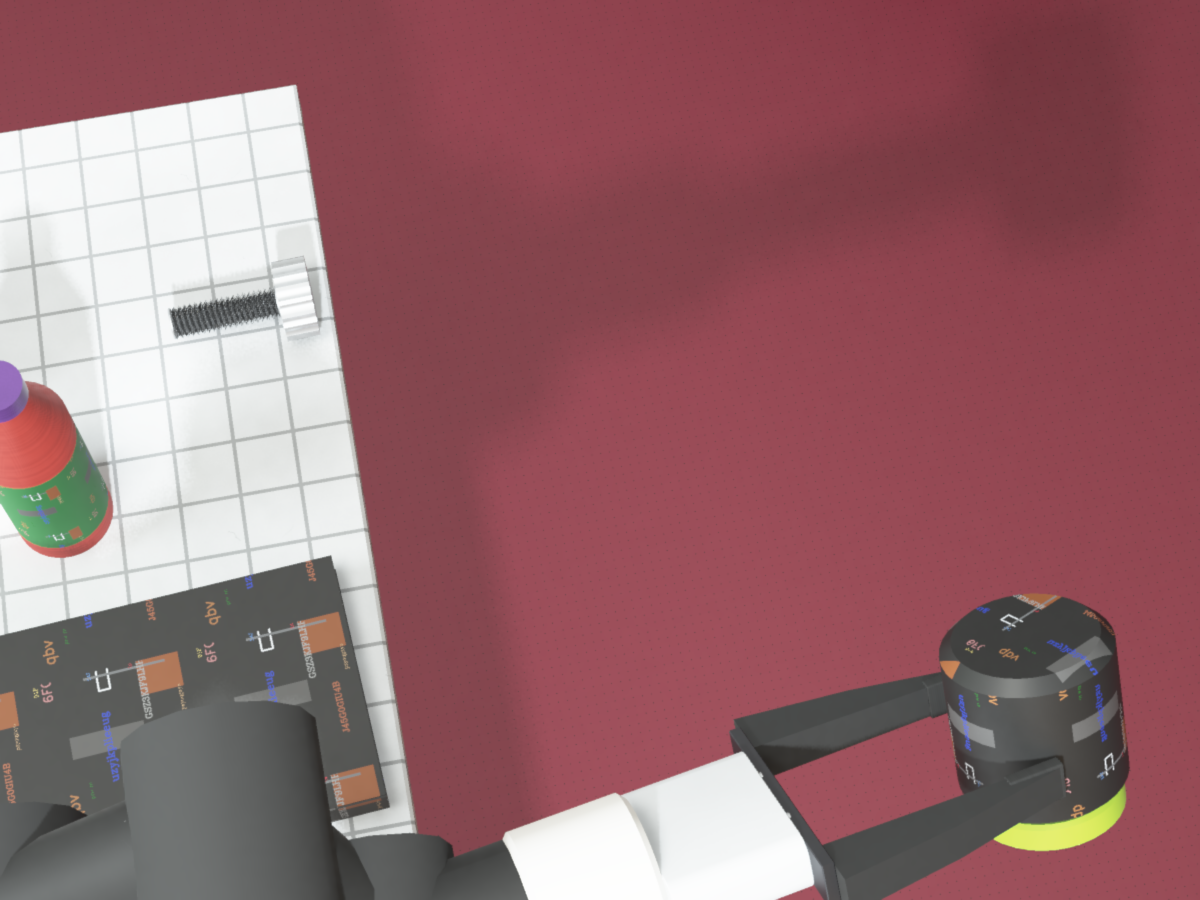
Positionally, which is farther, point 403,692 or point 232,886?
point 403,692

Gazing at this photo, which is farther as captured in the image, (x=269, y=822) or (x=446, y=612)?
(x=446, y=612)

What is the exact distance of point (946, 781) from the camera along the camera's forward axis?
2.007 metres

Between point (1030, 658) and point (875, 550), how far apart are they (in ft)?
3.611

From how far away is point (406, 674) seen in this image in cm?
205.3

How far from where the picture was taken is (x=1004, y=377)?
217.5 cm

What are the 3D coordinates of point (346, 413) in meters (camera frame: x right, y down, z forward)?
(-0.150, -0.022, 1.335)

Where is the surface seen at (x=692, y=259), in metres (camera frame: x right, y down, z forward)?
(0.091, -0.188, 2.232)

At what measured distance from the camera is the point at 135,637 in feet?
4.110

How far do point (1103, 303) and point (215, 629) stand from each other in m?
1.211

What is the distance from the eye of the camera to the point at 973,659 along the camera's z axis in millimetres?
1010

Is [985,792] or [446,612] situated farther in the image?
[446,612]

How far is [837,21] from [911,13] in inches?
3.07

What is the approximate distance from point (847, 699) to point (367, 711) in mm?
310

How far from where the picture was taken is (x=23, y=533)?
127.5 centimetres

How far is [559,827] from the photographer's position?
38.80 inches

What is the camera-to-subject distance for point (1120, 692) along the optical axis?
1.019 metres
